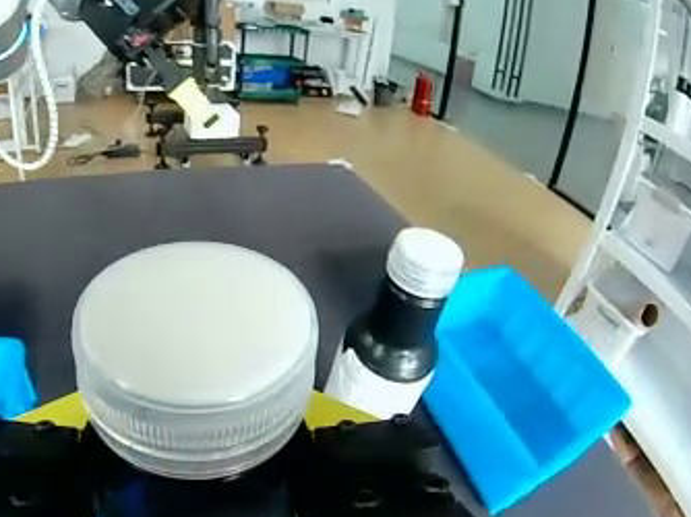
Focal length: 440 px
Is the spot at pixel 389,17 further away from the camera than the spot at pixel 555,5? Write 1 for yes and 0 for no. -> 1
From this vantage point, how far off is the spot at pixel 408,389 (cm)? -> About 25.5 centimeters
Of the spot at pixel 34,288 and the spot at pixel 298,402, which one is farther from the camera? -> The spot at pixel 34,288
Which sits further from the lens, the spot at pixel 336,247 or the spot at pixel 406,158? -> The spot at pixel 406,158
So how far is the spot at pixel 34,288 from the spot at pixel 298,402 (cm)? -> About 43.9 centimeters
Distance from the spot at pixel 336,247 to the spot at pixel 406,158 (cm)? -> About 279.7 centimeters
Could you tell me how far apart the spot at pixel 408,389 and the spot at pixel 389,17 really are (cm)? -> About 529.0 centimeters
